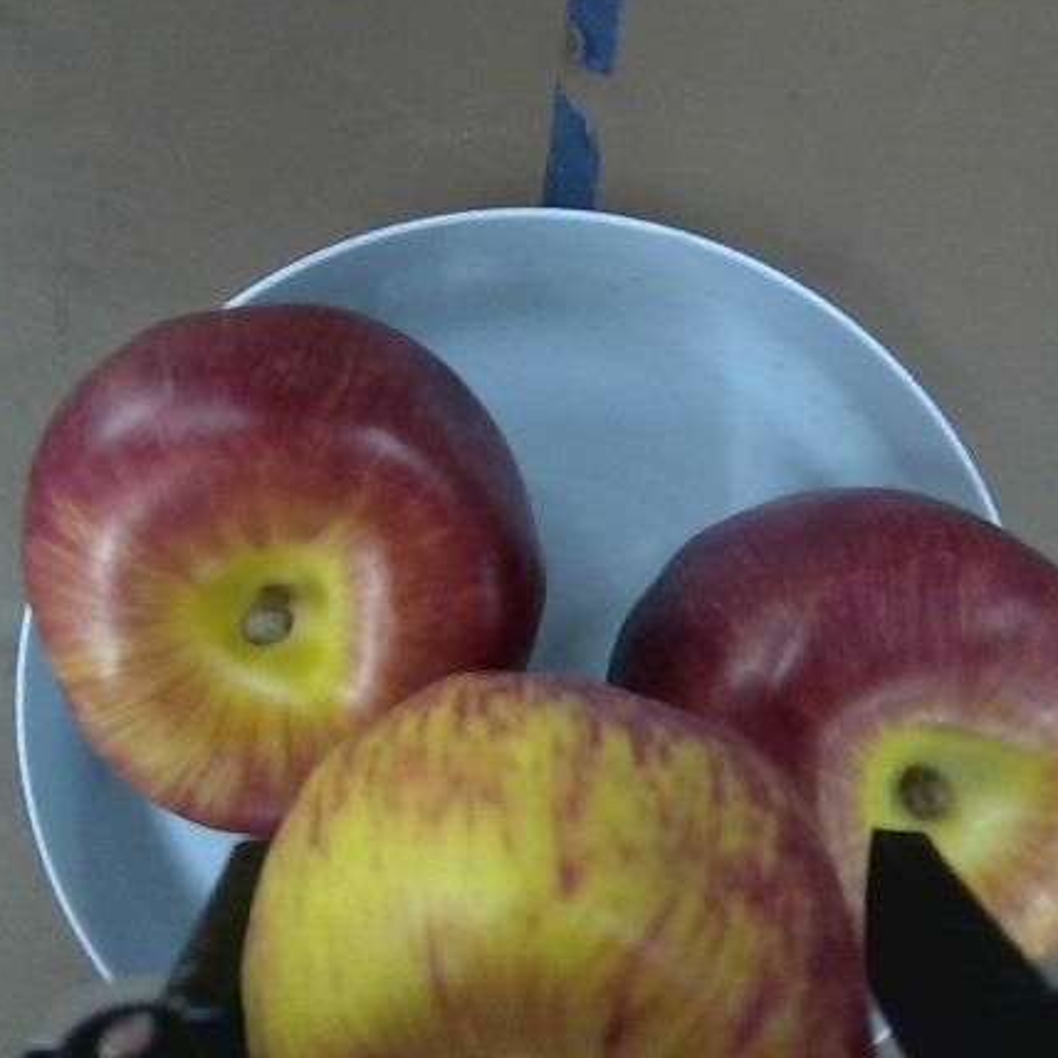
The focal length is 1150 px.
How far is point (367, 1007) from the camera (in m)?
0.105
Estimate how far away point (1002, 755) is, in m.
0.154
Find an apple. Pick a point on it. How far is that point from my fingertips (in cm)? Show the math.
Where the fingertips would meet: at (577, 881), depth ≈ 16.0 cm
Apple: at (280, 532), depth ≈ 14.8 cm
Forward = object depth − fingertip depth = 14.8 − 16.0 = -1.2 cm
Right of the fingertips ≈ -3.9 cm
Down from the fingertips ≈ -4.9 cm
Distance = √(forward² + right² + down²) = √((-1.2)² + (-3.9)² + (-4.9)²) = 6.4 cm
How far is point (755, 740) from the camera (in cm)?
15.6
